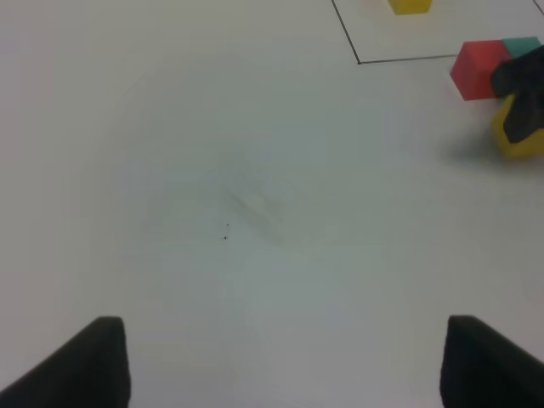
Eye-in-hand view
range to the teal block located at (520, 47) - 49 cm
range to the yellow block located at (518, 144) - 46 cm
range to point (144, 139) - 44 cm
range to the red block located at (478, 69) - 48 cm
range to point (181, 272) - 38 cm
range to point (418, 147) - 46 cm
